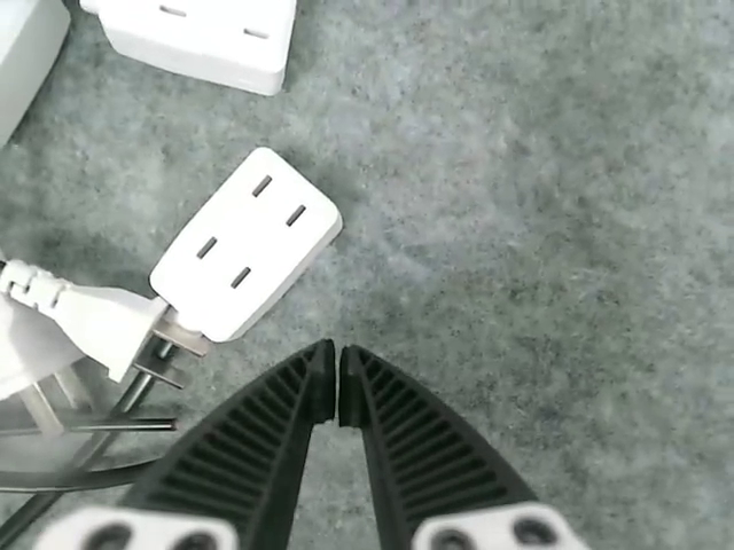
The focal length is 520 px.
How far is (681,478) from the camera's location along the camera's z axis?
0.513 ft

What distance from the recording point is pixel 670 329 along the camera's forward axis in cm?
16.0

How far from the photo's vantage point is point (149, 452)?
0.499 feet

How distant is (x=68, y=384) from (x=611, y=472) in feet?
0.532

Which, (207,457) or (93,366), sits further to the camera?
(93,366)

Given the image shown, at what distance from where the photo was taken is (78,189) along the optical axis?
6.21 inches

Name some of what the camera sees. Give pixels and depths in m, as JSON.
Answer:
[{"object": "white two-prong plug", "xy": [98, 324], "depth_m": 0.137}]

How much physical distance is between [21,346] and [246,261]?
6.1cm

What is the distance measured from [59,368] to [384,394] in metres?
0.091

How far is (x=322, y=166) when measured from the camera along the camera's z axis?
0.161 m

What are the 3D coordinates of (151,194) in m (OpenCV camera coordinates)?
(-0.063, -0.023, 0.158)

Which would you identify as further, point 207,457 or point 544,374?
point 544,374

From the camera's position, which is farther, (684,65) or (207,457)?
(684,65)

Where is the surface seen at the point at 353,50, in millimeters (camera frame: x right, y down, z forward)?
(-2, -69, 165)

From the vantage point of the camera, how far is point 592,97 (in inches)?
6.52

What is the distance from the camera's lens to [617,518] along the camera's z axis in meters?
0.155

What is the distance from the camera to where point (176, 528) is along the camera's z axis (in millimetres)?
72

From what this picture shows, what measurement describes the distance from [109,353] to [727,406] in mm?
180
